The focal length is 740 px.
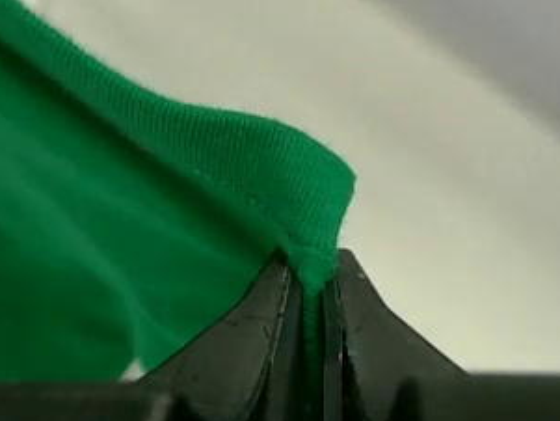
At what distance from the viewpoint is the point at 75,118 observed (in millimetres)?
156

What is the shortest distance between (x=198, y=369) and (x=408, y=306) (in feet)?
1.669

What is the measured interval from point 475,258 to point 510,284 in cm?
3.9

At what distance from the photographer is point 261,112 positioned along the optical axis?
22.87 inches

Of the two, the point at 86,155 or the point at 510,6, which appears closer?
the point at 86,155

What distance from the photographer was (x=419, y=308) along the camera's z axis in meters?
0.582

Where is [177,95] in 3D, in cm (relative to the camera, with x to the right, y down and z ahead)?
(-7.8, -8.8, 56.0)

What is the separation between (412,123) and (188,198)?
1.649ft

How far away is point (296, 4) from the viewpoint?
0.621 m

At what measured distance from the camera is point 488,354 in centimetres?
59.2

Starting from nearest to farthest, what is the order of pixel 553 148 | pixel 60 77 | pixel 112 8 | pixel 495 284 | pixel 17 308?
pixel 60 77, pixel 17 308, pixel 112 8, pixel 495 284, pixel 553 148

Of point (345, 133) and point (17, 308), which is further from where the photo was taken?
point (345, 133)

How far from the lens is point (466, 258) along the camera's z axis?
2.000ft

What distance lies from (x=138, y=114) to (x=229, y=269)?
0.042 m

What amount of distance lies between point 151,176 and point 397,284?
449 millimetres

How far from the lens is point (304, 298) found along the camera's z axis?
0.407ft

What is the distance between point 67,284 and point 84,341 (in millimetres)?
38

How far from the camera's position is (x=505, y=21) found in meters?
0.660

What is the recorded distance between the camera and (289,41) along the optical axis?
60.8 centimetres

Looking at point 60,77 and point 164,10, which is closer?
point 60,77

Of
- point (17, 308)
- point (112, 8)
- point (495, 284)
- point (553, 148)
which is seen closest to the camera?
point (17, 308)

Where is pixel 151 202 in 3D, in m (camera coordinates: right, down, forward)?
(-0.027, -0.002, 0.157)

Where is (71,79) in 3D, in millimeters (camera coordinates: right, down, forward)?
(-40, -25, 140)
